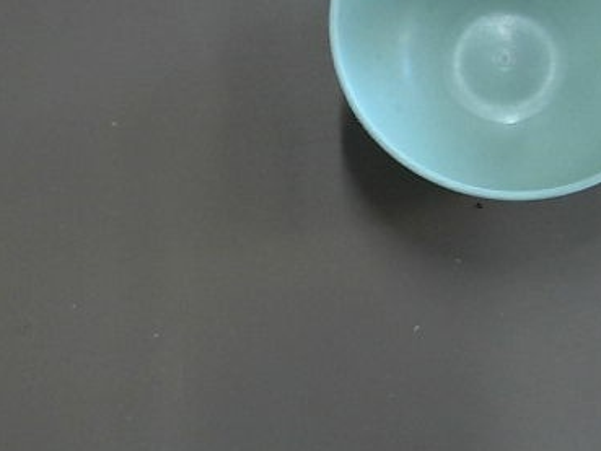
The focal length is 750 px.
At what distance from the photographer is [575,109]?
29.5 centimetres

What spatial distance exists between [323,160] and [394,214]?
1.56 inches

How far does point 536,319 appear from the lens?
1.007 feet

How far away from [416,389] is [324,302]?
5.3cm

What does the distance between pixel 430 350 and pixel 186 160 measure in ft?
0.45

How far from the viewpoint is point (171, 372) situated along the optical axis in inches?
13.31

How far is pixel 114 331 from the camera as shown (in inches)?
13.59

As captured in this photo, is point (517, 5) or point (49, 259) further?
point (49, 259)

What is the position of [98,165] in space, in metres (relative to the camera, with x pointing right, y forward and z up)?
(-0.092, 0.353, 0.028)

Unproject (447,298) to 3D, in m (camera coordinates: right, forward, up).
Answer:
(0.062, 0.315, -0.031)

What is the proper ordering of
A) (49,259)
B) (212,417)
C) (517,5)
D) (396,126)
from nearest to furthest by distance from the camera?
(396,126) < (517,5) < (212,417) < (49,259)

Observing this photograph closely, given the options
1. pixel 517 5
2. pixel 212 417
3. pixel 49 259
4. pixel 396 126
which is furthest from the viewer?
pixel 49 259

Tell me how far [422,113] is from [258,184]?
0.268ft

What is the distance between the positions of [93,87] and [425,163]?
172 mm

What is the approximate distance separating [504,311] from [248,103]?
14.5 centimetres

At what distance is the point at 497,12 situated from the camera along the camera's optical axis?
309 mm

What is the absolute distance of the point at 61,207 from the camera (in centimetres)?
35.5

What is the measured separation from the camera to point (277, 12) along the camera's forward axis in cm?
34.1

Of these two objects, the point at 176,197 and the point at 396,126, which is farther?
the point at 176,197

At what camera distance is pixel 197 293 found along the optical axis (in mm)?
338

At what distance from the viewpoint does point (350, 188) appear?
0.33 metres

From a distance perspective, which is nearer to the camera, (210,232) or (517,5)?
(517,5)

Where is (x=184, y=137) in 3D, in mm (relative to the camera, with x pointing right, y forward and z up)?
(-52, 345, 40)
